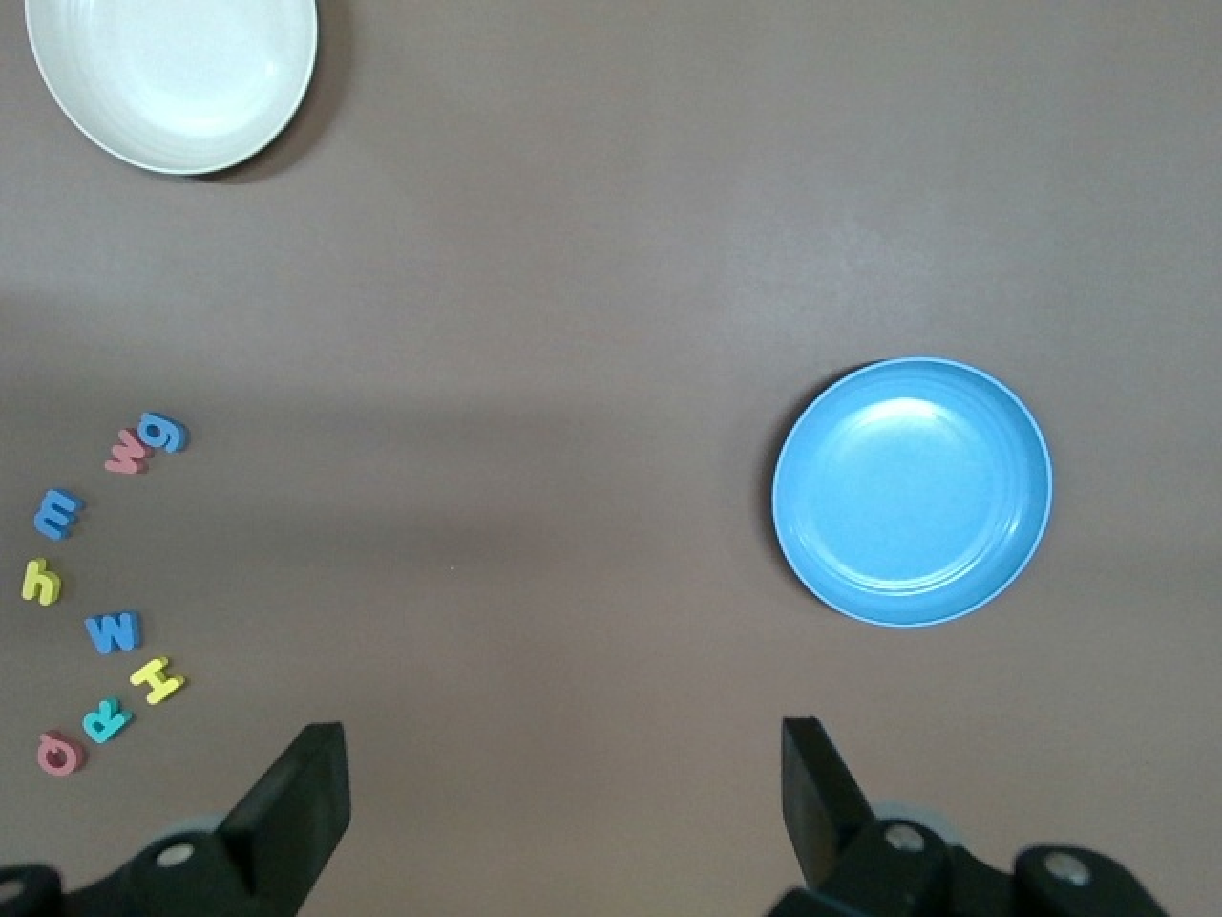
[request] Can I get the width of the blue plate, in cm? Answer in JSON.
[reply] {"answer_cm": 19.5}
